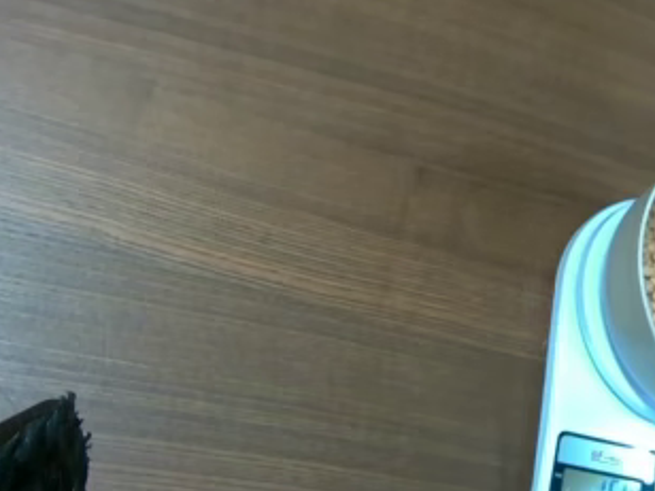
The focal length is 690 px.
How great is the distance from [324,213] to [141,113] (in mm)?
117

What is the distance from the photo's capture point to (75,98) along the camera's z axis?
0.40m

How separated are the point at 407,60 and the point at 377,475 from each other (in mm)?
257

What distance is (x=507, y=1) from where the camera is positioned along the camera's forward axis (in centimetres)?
47.9

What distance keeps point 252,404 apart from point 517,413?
0.499 feet

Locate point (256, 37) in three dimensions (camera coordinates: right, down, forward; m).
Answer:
(-0.043, -0.130, 0.430)

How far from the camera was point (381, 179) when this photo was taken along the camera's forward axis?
42.1 centimetres

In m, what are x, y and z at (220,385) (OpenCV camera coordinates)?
(-0.054, 0.072, 0.373)

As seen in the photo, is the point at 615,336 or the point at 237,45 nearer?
the point at 615,336

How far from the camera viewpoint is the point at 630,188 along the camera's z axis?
0.46 metres

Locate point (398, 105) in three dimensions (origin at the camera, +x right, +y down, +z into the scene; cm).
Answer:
(4.7, -9.0, 43.8)

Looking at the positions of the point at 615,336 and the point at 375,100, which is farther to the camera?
the point at 375,100

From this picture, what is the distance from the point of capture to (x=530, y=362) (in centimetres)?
40.8

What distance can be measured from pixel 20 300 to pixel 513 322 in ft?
0.88

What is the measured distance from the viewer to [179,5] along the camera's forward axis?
1.397 ft

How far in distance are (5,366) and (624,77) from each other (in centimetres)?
43.4

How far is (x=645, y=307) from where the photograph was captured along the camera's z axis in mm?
316

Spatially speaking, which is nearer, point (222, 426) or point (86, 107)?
point (222, 426)

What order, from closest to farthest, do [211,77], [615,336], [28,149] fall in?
1. [615,336]
2. [28,149]
3. [211,77]

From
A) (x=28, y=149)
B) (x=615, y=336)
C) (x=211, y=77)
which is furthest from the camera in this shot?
(x=211, y=77)

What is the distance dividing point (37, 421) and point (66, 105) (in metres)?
0.34

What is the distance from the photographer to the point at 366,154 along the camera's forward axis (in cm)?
42.4

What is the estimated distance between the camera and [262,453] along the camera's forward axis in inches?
14.47
